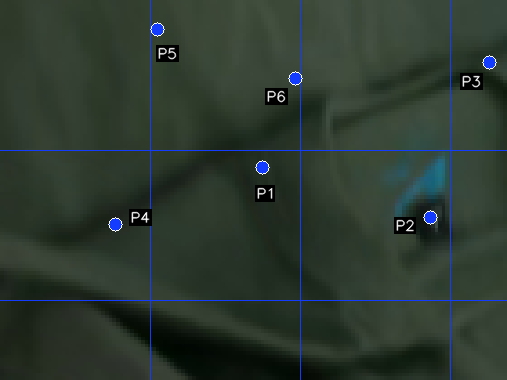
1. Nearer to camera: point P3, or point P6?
Point P6.
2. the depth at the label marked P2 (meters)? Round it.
0.37 m, roughly.
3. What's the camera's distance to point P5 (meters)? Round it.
Roughly 0.32 m from the viewpoint.
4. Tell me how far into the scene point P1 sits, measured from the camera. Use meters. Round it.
Point P1 sits about 0.32 m away.
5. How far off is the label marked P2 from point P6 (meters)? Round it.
Around 0.07 m.
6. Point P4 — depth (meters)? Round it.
Estimated at 0.30 m.
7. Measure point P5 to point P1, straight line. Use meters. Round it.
Close to 0.05 m.
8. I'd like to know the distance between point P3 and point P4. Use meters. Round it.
They're about 0.18 m apart.
